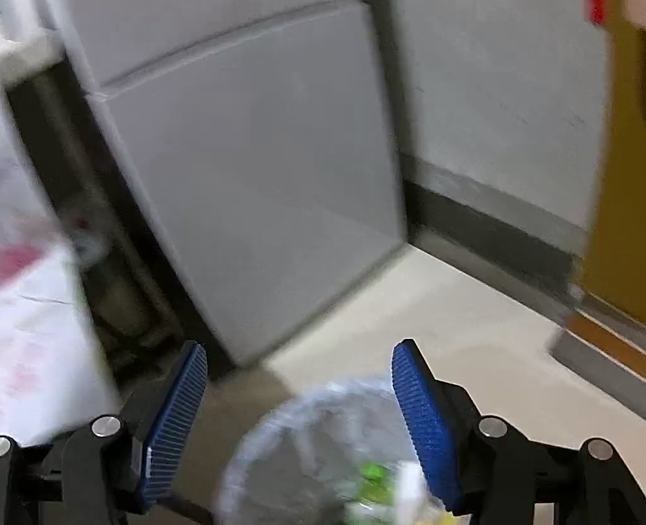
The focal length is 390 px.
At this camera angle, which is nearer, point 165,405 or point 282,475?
point 165,405

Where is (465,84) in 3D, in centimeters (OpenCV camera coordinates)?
(28.3, -34.2, 67.4)

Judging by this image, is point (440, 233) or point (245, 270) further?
point (440, 233)

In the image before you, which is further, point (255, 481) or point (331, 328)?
point (331, 328)

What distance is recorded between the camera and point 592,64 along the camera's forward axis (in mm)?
450

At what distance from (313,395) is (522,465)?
37.6 centimetres

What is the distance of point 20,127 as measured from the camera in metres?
0.483

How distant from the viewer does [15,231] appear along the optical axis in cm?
42.6

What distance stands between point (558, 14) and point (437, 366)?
26.23 inches

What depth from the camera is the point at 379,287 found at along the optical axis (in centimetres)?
91.4

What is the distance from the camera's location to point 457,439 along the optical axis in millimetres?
76

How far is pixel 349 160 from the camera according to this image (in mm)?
746

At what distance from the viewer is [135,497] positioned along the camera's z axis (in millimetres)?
60

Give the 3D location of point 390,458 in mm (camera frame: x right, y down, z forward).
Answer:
(96, 269, 488)

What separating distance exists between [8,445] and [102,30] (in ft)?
1.676

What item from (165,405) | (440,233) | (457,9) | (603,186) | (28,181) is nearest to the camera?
(165,405)

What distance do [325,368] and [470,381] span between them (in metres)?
0.289

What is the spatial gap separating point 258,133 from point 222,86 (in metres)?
0.100

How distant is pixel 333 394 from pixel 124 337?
0.572 meters

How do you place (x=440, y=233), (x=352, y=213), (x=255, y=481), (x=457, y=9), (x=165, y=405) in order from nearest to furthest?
(x=165, y=405) → (x=255, y=481) → (x=457, y=9) → (x=352, y=213) → (x=440, y=233)

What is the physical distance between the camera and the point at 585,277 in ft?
2.078

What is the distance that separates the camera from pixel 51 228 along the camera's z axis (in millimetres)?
458

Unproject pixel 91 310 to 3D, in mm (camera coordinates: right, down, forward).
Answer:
(-483, 104, 716)
